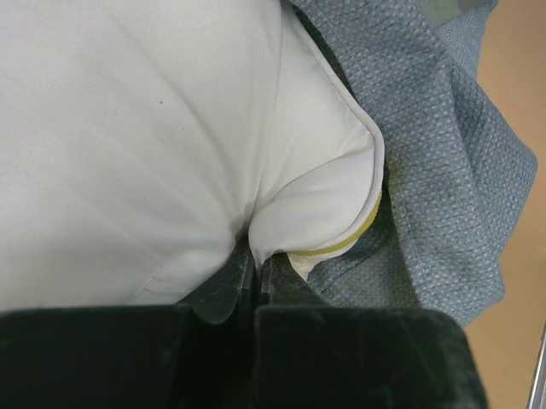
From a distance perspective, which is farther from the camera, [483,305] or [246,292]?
[483,305]

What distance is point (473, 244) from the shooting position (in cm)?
12.4

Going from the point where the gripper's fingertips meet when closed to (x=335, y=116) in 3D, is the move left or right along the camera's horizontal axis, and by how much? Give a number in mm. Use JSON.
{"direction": "right", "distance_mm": 30}

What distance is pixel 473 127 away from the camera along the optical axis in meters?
0.137

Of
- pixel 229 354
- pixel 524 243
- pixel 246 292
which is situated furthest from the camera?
pixel 524 243

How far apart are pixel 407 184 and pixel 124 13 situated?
12.5 centimetres

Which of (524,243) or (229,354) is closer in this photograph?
(229,354)

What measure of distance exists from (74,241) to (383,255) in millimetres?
121

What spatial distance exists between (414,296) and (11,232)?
0.483 feet

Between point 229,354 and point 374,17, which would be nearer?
point 229,354

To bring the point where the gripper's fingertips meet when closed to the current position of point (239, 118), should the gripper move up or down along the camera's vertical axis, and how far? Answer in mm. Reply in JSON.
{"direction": "up", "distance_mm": 52}

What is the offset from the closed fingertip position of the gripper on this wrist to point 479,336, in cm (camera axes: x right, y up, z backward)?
(16.6, -8.3, -10.9)

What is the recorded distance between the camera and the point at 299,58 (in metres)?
0.140

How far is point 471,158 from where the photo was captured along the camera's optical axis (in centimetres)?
13.8

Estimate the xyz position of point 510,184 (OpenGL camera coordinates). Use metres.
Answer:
(0.104, 0.011, -0.146)

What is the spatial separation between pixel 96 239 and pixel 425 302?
12.5cm

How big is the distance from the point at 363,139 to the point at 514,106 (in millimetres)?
261

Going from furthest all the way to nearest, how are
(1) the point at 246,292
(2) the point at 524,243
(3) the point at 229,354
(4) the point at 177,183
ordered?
(2) the point at 524,243 > (4) the point at 177,183 > (1) the point at 246,292 > (3) the point at 229,354

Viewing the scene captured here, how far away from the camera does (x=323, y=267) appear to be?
0.150 m

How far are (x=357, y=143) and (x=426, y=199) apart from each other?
0.113ft

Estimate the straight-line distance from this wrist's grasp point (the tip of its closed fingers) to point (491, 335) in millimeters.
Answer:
231

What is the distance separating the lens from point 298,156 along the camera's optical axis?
0.441ft

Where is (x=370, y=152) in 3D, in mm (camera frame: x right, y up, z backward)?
(38, 23, -132)

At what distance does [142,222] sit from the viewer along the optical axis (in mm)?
121

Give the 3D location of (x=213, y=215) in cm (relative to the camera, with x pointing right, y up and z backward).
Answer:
(-2.4, -0.2, -13.1)

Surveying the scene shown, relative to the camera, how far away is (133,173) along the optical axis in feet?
0.396

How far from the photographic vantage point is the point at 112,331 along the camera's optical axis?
0.033 m
